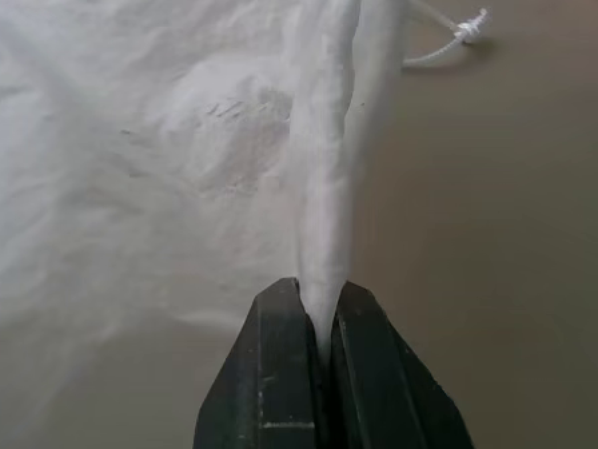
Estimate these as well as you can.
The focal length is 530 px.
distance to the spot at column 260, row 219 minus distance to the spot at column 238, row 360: 5.5 cm.
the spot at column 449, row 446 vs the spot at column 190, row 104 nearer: The spot at column 449, row 446.
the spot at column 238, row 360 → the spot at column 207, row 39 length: 12.0 cm.
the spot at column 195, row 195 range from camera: 12.5 cm.
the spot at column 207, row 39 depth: 16.2 cm.
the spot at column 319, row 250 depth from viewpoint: 8.1 cm.
